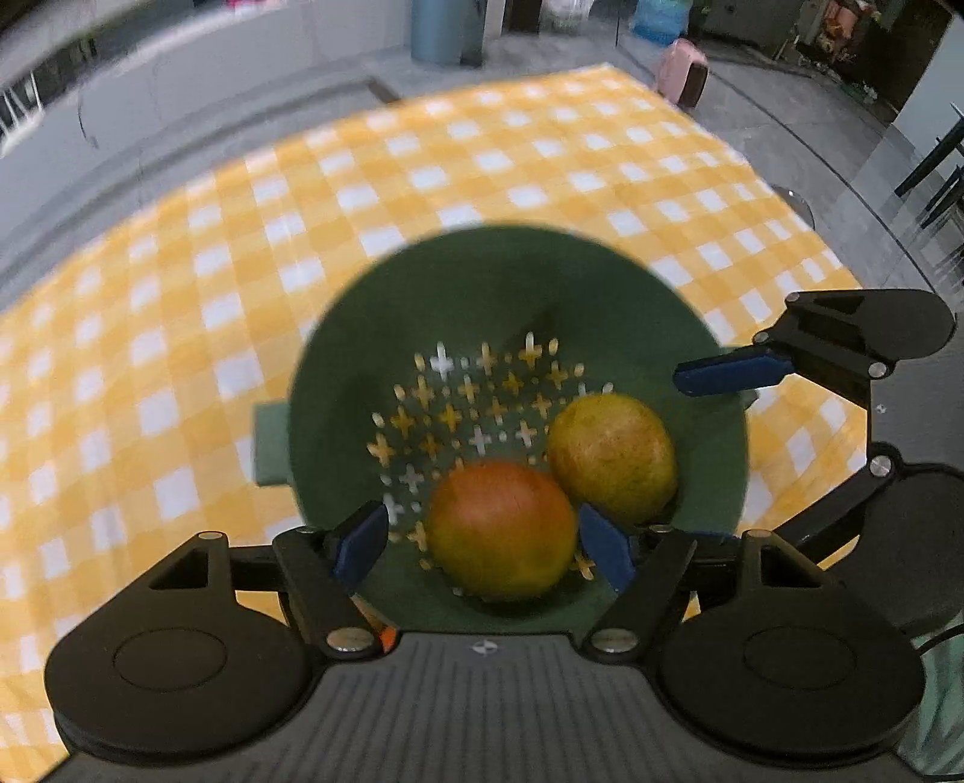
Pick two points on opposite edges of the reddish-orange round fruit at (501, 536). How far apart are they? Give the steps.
True span ≈ 6.0 cm
Endpoints: (501, 461), (501, 600)
Span in pixels = 600 - 461 = 139 px
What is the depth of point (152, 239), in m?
0.29
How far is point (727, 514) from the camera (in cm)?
16.7
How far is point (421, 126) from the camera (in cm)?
37.4
